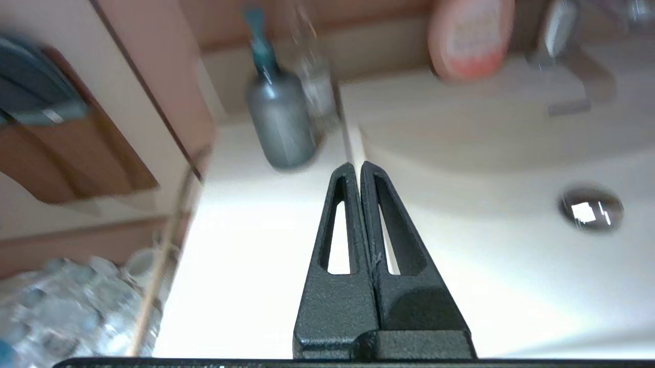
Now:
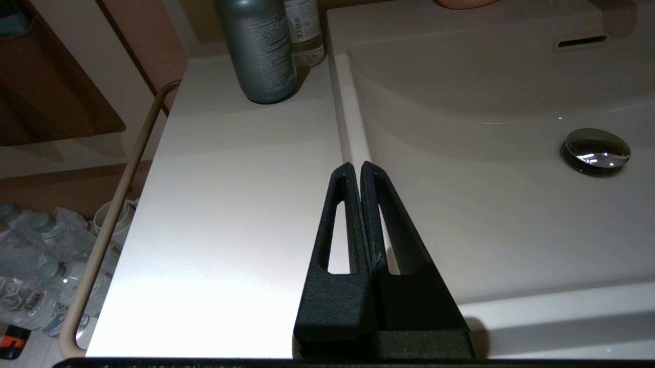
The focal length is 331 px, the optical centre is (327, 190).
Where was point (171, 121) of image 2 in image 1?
[205, 189]
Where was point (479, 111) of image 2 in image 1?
[481, 170]
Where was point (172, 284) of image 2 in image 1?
[213, 345]
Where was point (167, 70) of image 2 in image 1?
[198, 137]
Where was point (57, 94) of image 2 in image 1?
[103, 162]
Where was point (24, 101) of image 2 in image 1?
[75, 169]
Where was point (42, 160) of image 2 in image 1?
[84, 216]
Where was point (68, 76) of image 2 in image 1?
[114, 147]
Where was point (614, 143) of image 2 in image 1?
[609, 199]
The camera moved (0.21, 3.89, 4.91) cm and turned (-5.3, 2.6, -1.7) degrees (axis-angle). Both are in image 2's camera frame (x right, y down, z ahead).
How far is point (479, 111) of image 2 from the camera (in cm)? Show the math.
Match in image 1: (481, 170)
Lens distortion: small
Without the rotation = (481, 170) rotated by (5.3, -2.6, 1.7) degrees = (465, 144)
Disparity in y = 144 - 111 = 33 px
Pixels from centre = 144 - 190 = -46 px
Depth = (focal length * move down - pixels from centre * move ahead) / disparity = (331 * 3.89 - (-46) * 4.91) / 33 = (1287.59 - (-225.86)) / 33 = 1513.45 / 33 = 45.9 cm
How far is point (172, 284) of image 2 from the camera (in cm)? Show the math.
Match in image 1: (213, 345)
Lens distortion: small
Without the rotation = (213, 345) rotated by (5.3, -2.6, 1.7) degrees = (197, 308)
Disparity in x = 197 - 172 = 25 px
Pixels from centre = 197 - 327 = -130 px
Depth = (focal length * move right - pixels from centre * move ahead) / disparity = (331 * 0.21 - (-130) * 4.91) / 25 = (69.51 - (-638.3)) / 25 = 707.81 / 25 = 28.3 cm
